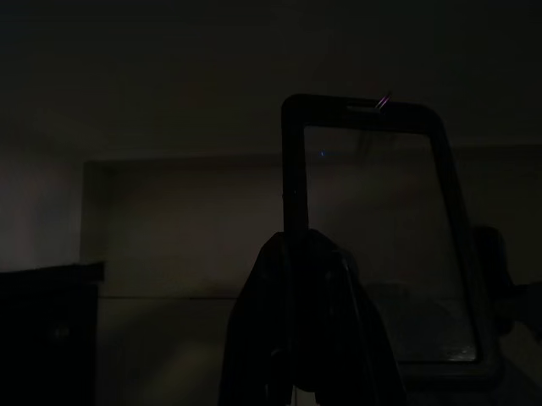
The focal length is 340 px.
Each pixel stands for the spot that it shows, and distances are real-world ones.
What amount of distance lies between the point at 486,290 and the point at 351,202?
0.179ft

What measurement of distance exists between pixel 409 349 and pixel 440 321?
0.051ft

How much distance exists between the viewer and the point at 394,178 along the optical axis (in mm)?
127

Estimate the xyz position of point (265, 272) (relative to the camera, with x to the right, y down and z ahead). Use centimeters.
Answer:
(-0.1, 1.7, 8.2)

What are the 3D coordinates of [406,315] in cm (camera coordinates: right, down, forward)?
(4.4, 3.7, 10.9)

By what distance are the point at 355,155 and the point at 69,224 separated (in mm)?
649

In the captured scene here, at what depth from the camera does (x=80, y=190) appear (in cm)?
63.4

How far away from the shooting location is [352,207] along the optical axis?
0.398 feet

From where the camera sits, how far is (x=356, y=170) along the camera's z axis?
0.126 metres

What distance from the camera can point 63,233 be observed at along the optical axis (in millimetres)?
612

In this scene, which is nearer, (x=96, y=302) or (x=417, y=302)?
(x=417, y=302)

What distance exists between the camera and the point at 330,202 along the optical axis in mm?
120

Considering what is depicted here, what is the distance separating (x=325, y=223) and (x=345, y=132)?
0.038 meters

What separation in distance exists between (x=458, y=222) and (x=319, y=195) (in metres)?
0.053

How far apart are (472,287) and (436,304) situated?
0.015 meters

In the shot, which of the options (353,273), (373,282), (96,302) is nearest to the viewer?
(353,273)

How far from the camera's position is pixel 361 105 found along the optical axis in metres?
0.134

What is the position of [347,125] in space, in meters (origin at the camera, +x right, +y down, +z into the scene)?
(0.030, -0.030, 0.131)

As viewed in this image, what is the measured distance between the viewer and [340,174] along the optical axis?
4.89 inches

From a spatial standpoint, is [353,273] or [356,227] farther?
[356,227]

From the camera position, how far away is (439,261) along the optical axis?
118 millimetres

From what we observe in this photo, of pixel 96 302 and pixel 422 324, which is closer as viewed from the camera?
pixel 422 324

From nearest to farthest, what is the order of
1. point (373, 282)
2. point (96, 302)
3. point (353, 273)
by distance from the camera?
point (353, 273)
point (373, 282)
point (96, 302)
